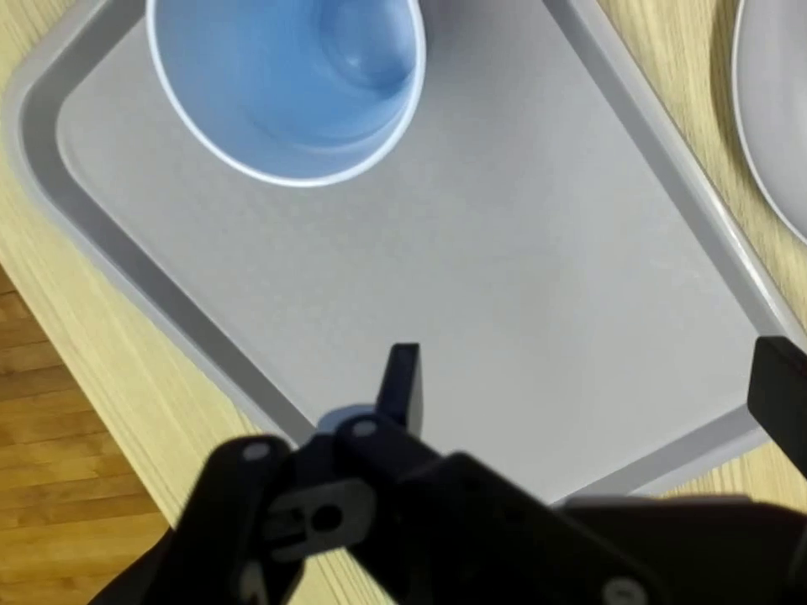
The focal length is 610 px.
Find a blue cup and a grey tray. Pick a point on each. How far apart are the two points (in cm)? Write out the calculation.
Blue cup: pixel (289, 93), depth ≈ 26.7 cm
Grey tray: pixel (516, 276), depth ≈ 35.3 cm
Gap in the image plane ≈ 13.0 cm
Depth gap = 35.3 - 26.7 = 8.6 cm
Straight-line distance = sqrt(gap in the image plane^2 + depth gap^2) = sqrt(13.0^2 + 8.6^2) = 15.6 cm
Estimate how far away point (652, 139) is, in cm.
30.6
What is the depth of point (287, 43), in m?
0.27
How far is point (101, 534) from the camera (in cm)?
149.9
